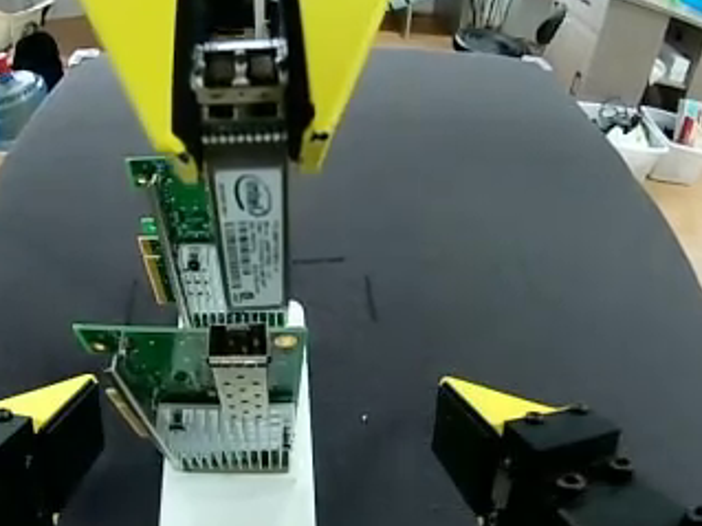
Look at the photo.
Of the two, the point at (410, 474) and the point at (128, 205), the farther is the point at (128, 205).
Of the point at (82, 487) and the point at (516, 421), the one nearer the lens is the point at (516, 421).
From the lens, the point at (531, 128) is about 19.5 inches away.
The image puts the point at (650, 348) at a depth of 12.4 inches.
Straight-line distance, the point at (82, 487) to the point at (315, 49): 9.7 inches.
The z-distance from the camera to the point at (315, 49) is 3.6 inches.
